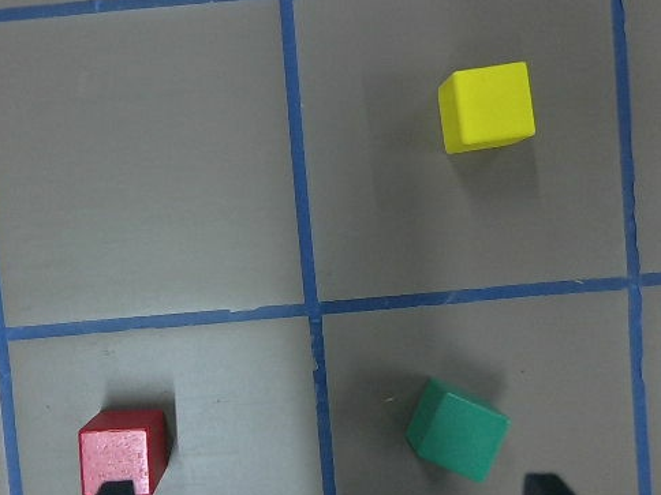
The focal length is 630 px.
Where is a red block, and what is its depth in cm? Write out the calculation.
Position in the image: (122, 442)
Edges: (79, 454), (167, 452)
Apparent size = √((167 − 79)² + (454 − 452)²) = 88 px
True size ≈ 6.4 cm
Depth = focal length × true size ÷ apparent size = 630 × 6.4 ÷ 88 = 45.8 cm
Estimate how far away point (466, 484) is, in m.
0.484
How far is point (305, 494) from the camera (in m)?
0.486
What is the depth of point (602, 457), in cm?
48.1
